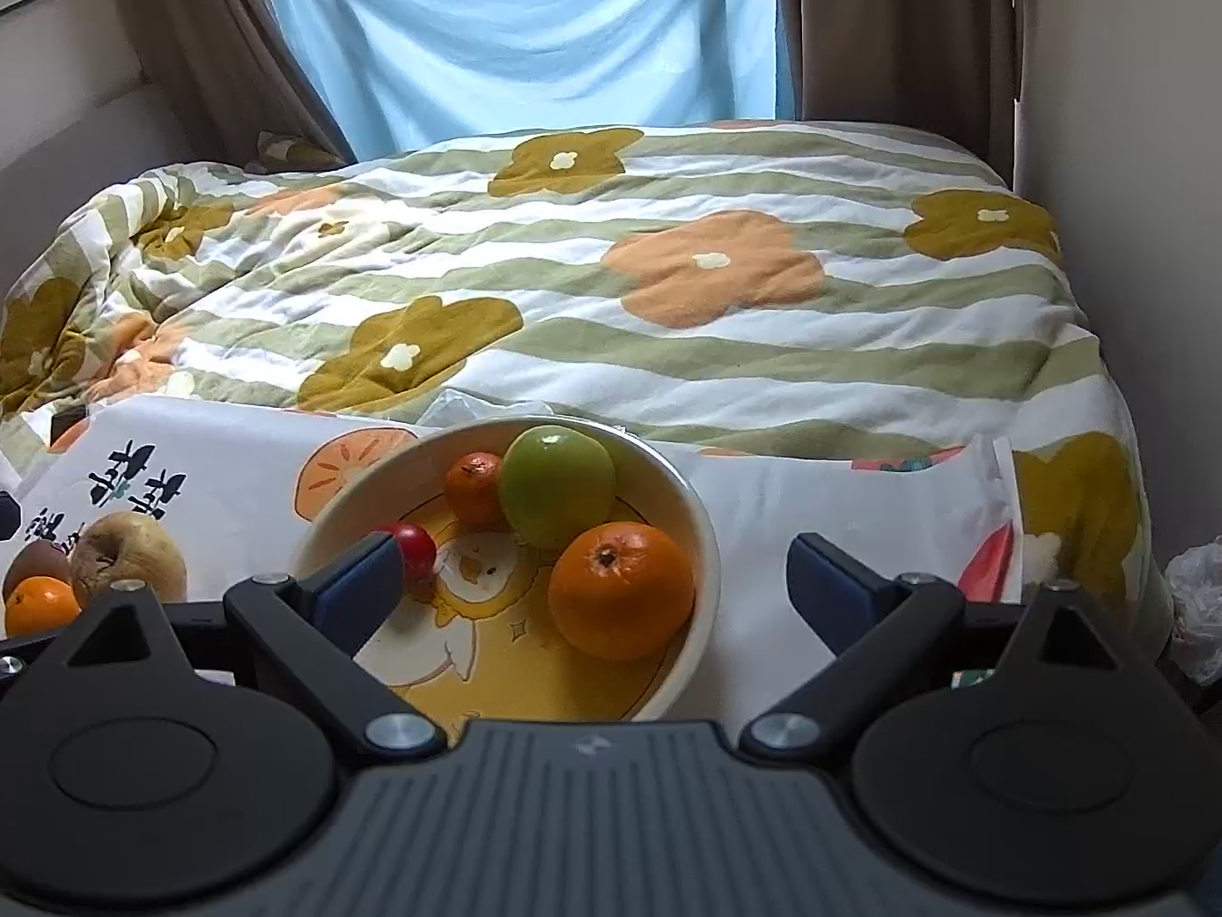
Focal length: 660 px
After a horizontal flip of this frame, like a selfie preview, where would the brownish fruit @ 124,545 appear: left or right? right
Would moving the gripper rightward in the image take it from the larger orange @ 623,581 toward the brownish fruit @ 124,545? no
